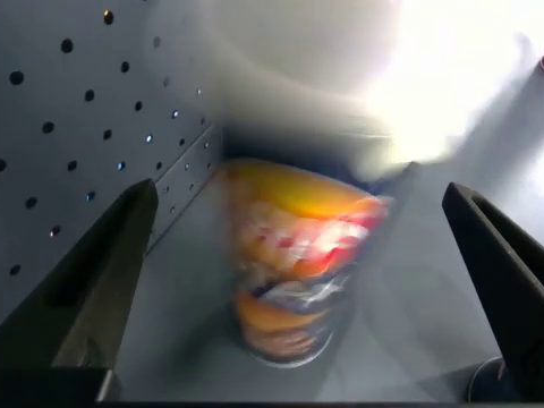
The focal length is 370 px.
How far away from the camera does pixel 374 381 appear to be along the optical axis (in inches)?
8.45

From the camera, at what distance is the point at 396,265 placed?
0.852 feet

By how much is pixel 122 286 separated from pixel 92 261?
0.034 ft

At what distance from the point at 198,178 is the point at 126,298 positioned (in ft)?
0.67

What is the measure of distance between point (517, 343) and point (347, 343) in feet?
0.50

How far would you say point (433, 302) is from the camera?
0.797 ft

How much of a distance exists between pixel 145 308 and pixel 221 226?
0.261 feet

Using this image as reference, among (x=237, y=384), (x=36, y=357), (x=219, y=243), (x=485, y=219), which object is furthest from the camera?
(x=219, y=243)

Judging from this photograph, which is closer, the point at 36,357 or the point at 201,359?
the point at 36,357

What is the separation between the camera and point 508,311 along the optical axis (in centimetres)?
9.0

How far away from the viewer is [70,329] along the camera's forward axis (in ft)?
0.23

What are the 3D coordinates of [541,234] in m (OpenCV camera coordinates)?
(0.203, 0.023, 0.275)

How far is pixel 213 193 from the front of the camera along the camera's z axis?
0.30 metres

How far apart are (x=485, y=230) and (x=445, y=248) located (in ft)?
0.60

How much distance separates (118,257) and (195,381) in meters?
0.15

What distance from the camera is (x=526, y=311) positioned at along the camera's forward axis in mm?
83

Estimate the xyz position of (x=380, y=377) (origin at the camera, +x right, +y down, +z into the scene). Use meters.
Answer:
(0.064, 0.103, 0.216)

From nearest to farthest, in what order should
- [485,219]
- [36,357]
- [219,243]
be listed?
[36,357], [485,219], [219,243]

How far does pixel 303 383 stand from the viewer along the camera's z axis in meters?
0.21

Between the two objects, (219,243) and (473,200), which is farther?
(219,243)

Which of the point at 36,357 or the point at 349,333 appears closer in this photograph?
the point at 36,357

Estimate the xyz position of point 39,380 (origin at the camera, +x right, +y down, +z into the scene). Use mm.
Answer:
(-39, 29, 61)

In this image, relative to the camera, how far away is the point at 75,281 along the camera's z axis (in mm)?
84
